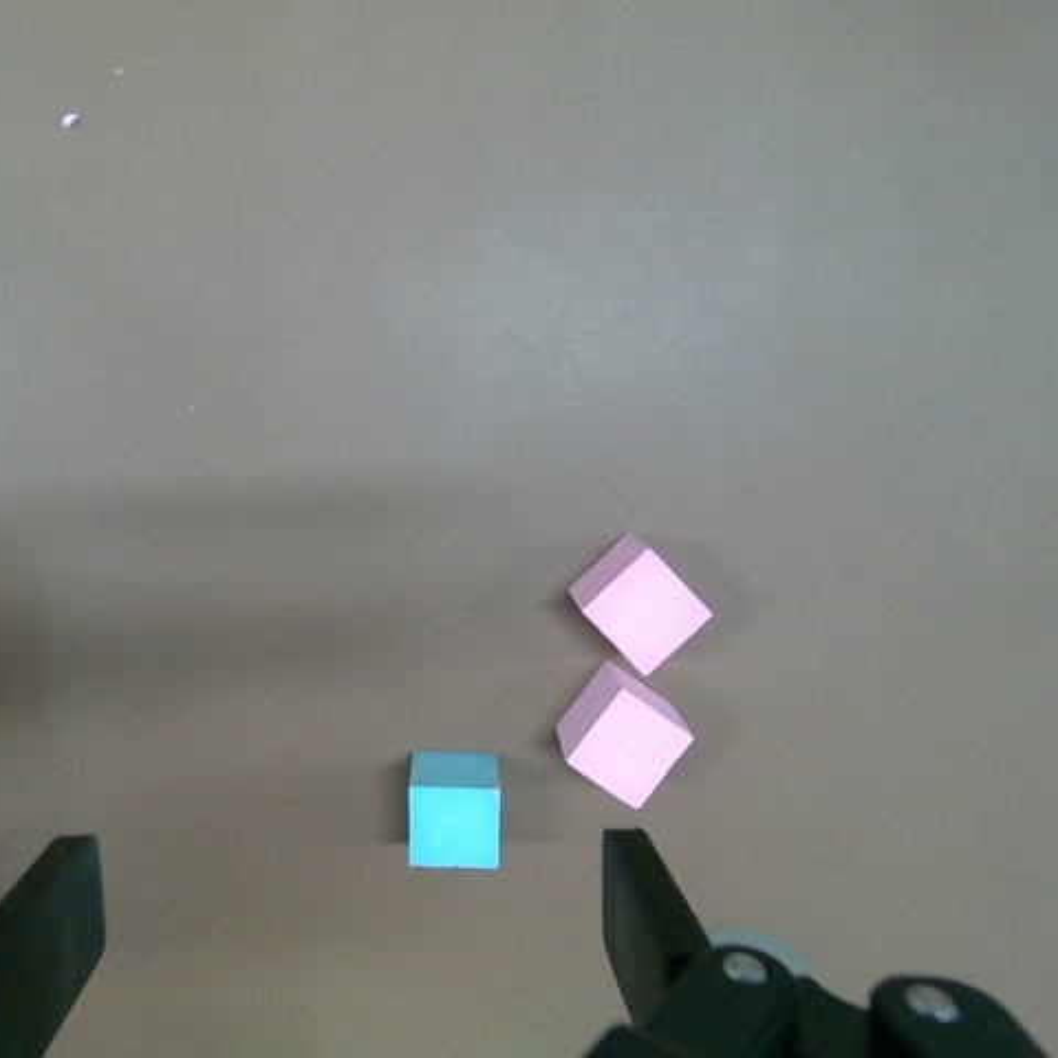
Prompt: After turning the image a quarter turn clockwise, would the blue block at (457, 799) sit below or above the pink block at (622, 737)? Return JSON.
Response: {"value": "above"}

Prompt: After rotating the image a quarter turn to the left, would the pink block at (622, 737) sit above or below the blue block at (457, 799)? Return JSON.
Response: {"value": "above"}

